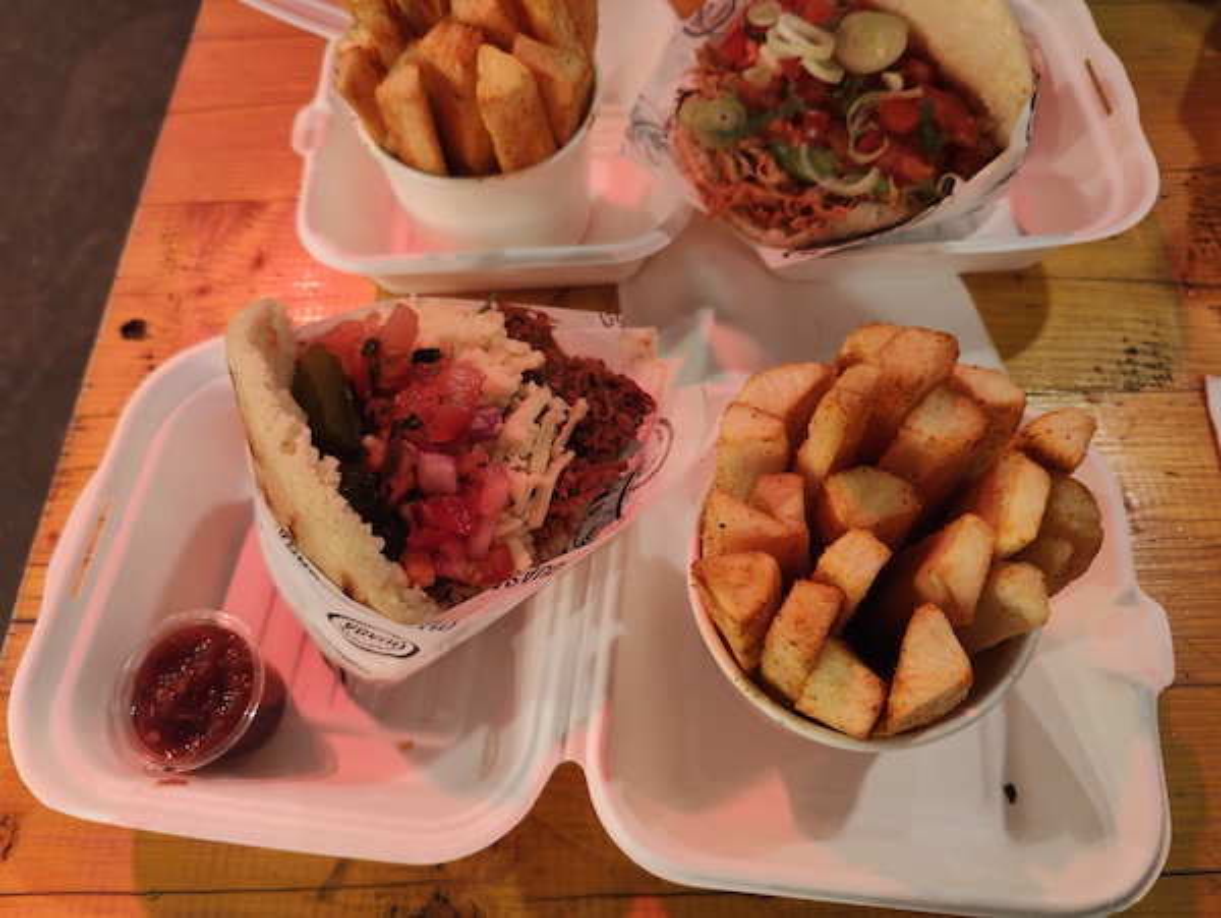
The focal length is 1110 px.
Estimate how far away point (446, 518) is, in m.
0.351
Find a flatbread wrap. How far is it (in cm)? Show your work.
Position in the image: (426, 442)
Edge pixels: (243, 422), (629, 463)
Apparent span = √((629 − 243)² + (463 − 422)²) = 388 px
Physical span ≈ 12.6 cm
Depth = focal length × physical span / apparent span = 1110 × 12.6 / 388 = 36.0 cm
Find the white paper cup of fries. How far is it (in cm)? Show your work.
Position in the image: (888, 538)
Edge pixels: (770, 717), (998, 371)
Apparent span = √((998 − 770)² + (717 − 371)²) = 414 px
Physical span ≈ 10.9 cm
Depth = focal length × physical span / apparent span = 1110 × 10.9 / 414 = 29.2 cm
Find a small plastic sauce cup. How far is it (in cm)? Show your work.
Position in the image: (196, 693)
Edge pixels: (121, 739), (261, 652)
Apparent span = √((261 − 121)² + (739 − 652)²) = 165 px
Physical span ≈ 5.5 cm
Depth = focal length × physical span / apparent span = 1110 × 5.5 / 165 = 37.0 cm
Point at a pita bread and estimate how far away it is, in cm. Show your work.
Position in the image: (308, 471)
Edge pixels: (235, 316), (397, 621)
Apparent span = √((397 − 235)² + (621 − 316)²) = 345 px
Physical span ≈ 10.4 cm
Depth = focal length × physical span / apparent span = 1110 × 10.4 / 345 = 33.5 cm
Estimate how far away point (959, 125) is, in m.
0.441
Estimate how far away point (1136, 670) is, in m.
0.353
